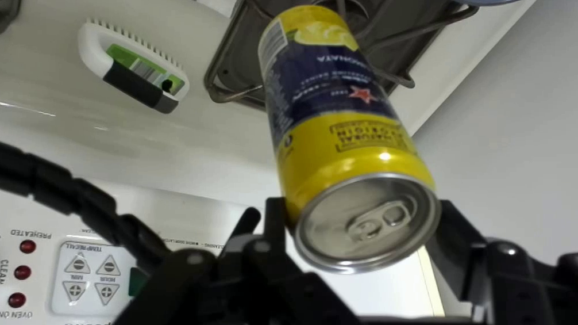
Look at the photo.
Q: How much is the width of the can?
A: 0.048 metres.
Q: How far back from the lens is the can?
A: 0.161 metres.
